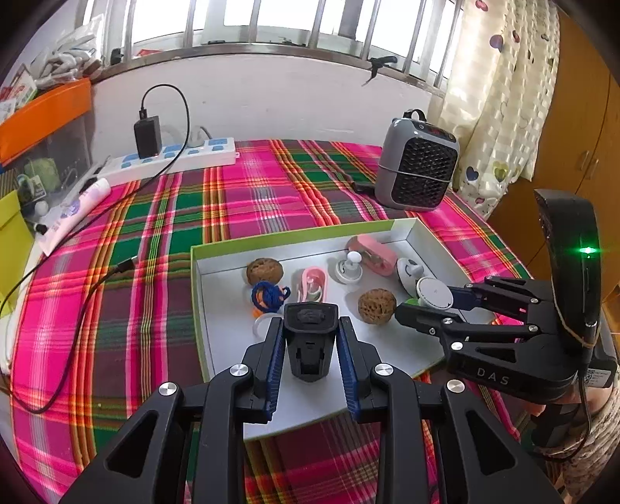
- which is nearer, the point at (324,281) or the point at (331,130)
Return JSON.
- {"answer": "point at (324,281)"}
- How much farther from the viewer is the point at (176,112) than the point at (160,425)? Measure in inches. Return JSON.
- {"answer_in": 13.2}
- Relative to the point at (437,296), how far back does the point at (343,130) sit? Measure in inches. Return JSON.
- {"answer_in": 15.4}
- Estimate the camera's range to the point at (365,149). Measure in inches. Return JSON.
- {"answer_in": 19.9}
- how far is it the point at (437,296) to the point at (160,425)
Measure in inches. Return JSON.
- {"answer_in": 7.2}
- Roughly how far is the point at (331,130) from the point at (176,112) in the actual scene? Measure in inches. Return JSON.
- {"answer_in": 15.0}
